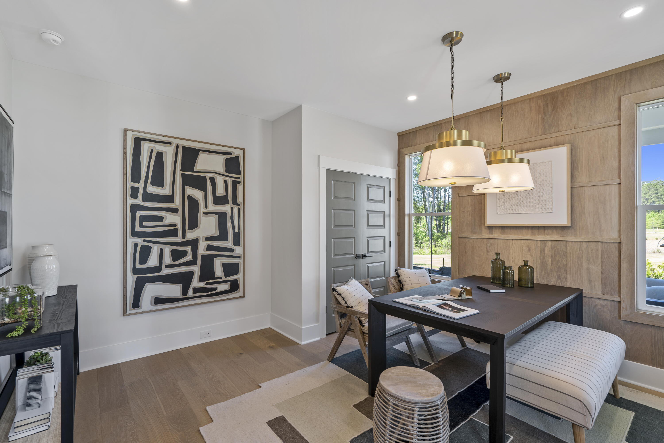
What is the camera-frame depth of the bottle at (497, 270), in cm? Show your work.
Edges: (498, 252), (496, 283)
True size across the line of sight ≈ 32.8 cm
Size in pixels = sqrt((498 - 496)^2 + (283 - 252)^2) = 31 px
Focal length ≈ 290 px
Depth = focal length * true size / size in pixels = 290 * 32.8 / 31 = 306.8 cm
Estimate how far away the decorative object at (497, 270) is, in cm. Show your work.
Edges: (499, 252), (494, 283)
True size across the line of sight ≈ 32.9 cm
Size in pixels = sqrt((499 - 494)^2 + (283 - 252)^2) = 31 px
Depth = focal length * true size / size in pixels = 290 * 32.9 / 31 = 307.8 cm
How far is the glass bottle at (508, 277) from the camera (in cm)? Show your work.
Edges: (507, 265), (507, 287)
True size across the line of sight ≈ 21.5 cm
Size in pixels = 287 - 265 = 22 px
Depth = focal length * true size / size in pixels = 290 * 21.5 / 22 = 283.4 cm
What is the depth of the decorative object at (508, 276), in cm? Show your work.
Edges: (508, 265), (508, 287)
True size across the line of sight ≈ 21.6 cm
Size in pixels = 287 - 265 = 22 px
Depth = focal length * true size / size in pixels = 290 * 21.6 / 22 = 284.7 cm
